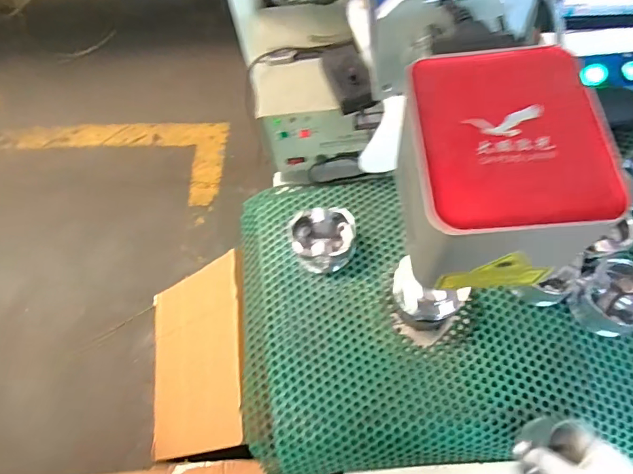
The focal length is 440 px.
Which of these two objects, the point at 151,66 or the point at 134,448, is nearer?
the point at 134,448

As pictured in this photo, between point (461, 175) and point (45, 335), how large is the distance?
156.3cm

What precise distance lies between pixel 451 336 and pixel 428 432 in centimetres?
12.0

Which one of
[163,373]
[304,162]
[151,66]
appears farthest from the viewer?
[151,66]

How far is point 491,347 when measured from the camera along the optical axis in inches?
21.82

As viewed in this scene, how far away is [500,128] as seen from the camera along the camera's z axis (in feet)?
0.807

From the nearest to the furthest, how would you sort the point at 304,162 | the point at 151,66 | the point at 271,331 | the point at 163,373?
the point at 271,331 < the point at 304,162 < the point at 163,373 < the point at 151,66

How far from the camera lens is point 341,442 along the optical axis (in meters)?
0.527

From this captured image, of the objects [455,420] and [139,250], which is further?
[139,250]

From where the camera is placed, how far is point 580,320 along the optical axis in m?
0.562

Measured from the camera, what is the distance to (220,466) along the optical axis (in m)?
1.106

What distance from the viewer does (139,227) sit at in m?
1.550

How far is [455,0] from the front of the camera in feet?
1.037

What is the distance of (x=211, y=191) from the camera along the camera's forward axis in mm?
1564

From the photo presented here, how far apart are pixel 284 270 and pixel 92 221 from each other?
3.770 feet

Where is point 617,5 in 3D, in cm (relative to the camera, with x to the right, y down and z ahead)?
(31.5, -24.2, 45.9)

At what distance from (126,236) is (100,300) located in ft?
0.742

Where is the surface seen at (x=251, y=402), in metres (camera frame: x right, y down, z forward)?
(-0.081, 0.206, 0.551)

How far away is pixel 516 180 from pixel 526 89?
0.061 meters

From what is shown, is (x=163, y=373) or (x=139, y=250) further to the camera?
(x=139, y=250)

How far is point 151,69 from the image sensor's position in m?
2.095

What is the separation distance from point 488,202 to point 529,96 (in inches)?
2.94

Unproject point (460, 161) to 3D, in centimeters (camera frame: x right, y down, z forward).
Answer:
(7.7, -4.0, 23.6)
